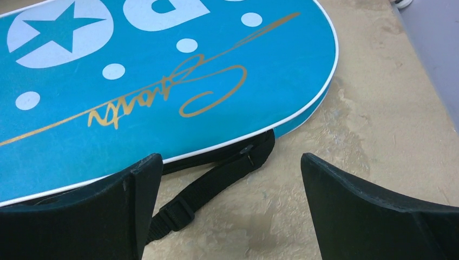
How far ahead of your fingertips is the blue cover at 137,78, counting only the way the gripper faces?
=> 7.2 centimeters
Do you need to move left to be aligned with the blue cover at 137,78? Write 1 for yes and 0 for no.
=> 1
